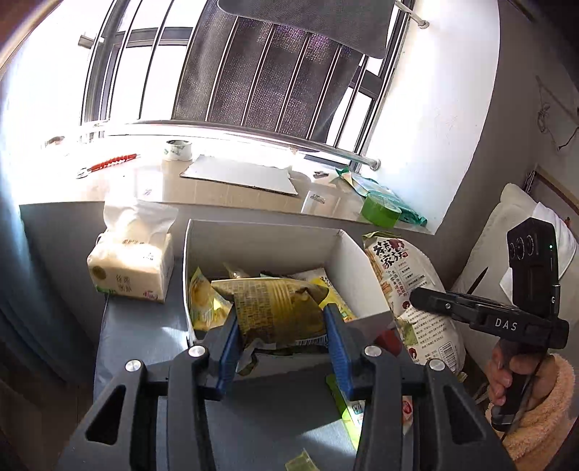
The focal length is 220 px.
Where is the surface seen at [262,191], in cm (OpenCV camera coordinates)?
(-5.0, -13.1, 48.2)

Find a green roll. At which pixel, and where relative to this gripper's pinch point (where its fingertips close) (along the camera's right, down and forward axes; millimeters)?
(382, 210), offset (237, -133, 372)

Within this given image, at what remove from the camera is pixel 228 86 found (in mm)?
583

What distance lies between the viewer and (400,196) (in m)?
0.80

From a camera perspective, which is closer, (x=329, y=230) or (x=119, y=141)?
(x=329, y=230)

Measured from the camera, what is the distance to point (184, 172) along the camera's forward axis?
462 millimetres

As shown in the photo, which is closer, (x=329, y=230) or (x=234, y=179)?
(x=329, y=230)

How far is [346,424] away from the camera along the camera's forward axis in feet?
0.76

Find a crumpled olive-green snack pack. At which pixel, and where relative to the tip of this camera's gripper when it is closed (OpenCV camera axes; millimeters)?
(275, 308), offset (-5, -5, -17)

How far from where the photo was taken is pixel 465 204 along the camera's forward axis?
23.55 inches

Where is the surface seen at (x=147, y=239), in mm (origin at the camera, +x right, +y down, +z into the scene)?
(-214, -18, 297)

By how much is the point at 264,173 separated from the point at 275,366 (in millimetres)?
491

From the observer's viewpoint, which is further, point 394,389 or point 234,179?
point 234,179

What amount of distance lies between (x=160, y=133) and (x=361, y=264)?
30.51 inches

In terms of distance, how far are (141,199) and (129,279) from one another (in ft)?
0.48

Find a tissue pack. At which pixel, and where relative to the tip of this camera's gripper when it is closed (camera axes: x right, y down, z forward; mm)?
[132,265], offset (-219, -15, 134)

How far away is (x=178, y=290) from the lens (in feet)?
1.14

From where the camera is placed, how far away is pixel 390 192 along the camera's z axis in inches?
31.66

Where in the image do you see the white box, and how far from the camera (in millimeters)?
(261, 237), 377 millimeters

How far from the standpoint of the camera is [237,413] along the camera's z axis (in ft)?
0.72

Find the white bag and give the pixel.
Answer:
[409, 286]

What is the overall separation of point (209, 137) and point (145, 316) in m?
0.66
